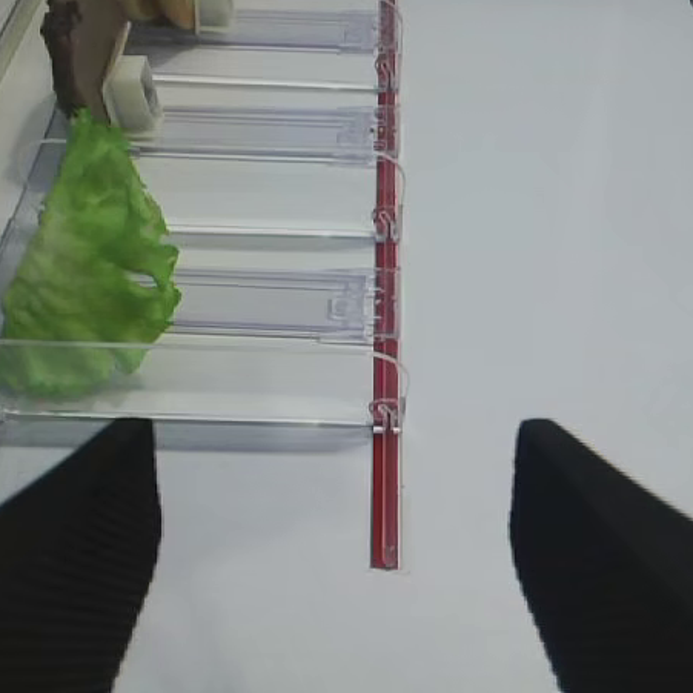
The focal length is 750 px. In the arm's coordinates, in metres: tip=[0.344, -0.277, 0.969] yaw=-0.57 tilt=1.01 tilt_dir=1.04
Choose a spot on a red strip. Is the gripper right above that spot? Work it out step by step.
Red strip: at (383, 263)
Spot straight below the gripper: (363, 662)
Error right in the image ≈ 0.012 m
Error up in the image ≈ 0.178 m
Image right, in the arm's axes = (cos(yaw), sin(yaw)) = (cos(-0.57), sin(-0.57)) = (0.842, -0.540)
Image up, in the arm's axes = (-sin(yaw), cos(yaw)) = (0.540, 0.842)
Move = error right × image right + error up × image up = 0.012 × (0.842, -0.540) + 0.178 × (0.540, 0.842) = (0.106, 0.143) m
Target = tip + move = (0.344, -0.277) + (0.106, 0.143) = (0.450, -0.134) m
Length of the move = √(0.106² + 0.143²) = 0.178 m
Lined up (within 0.02 m)? 0.178 ≥ 0.02, so no
